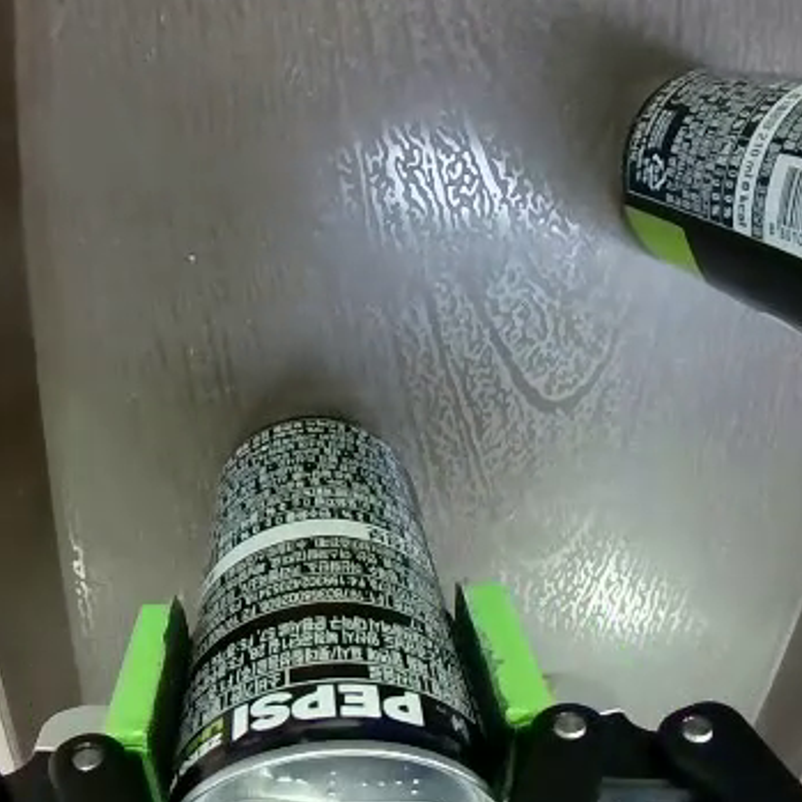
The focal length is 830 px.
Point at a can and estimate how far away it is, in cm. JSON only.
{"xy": [327, 789], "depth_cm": 10.3}
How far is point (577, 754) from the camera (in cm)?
9.8
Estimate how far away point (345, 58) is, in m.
0.18
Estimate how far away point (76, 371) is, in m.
0.21
